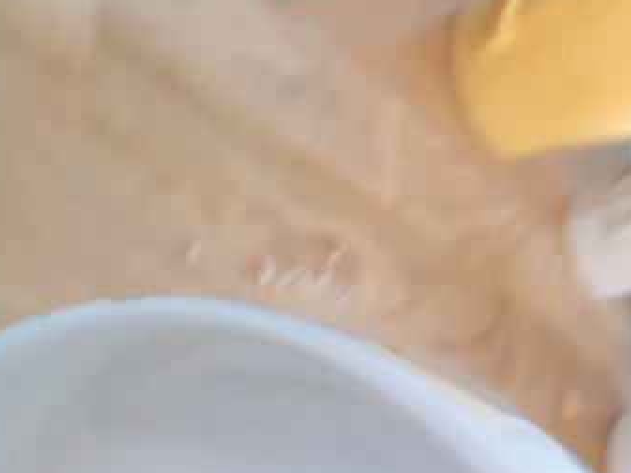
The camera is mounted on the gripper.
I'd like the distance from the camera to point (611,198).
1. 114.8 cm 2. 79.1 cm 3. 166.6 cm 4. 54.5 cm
4
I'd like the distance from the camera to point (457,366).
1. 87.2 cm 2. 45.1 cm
2
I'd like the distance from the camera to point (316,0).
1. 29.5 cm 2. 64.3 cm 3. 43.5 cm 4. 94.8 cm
3
